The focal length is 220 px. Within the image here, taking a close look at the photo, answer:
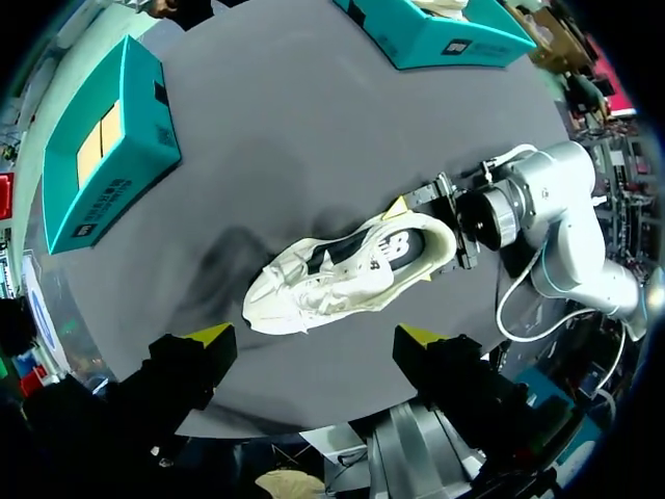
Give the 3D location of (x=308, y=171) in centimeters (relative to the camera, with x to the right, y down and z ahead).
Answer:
(-2.4, -11.1, 29.9)

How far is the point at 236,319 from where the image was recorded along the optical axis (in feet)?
1.09

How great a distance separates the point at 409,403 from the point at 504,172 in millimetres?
774

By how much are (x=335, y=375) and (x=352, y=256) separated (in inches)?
10.07

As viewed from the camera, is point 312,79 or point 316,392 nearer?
point 312,79

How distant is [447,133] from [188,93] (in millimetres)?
462

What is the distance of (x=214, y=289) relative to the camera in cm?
32.3

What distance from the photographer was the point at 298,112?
0.28 meters

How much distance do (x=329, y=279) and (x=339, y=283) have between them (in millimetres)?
12

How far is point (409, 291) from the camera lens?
332 mm

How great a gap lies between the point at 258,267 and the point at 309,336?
0.452ft

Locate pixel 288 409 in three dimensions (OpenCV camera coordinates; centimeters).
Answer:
(-7.7, 33.7, 36.9)

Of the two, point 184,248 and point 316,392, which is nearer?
point 184,248

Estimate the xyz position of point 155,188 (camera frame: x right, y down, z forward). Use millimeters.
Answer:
(-298, -106, 292)

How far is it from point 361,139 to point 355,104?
0.204ft

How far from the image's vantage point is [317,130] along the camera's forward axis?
290 mm

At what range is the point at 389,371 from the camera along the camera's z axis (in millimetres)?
357

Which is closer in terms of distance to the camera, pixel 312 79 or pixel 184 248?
pixel 312 79

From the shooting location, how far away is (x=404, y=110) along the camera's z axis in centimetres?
28.6

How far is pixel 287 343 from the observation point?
341 millimetres

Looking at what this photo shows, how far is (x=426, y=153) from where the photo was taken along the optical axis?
29.8cm
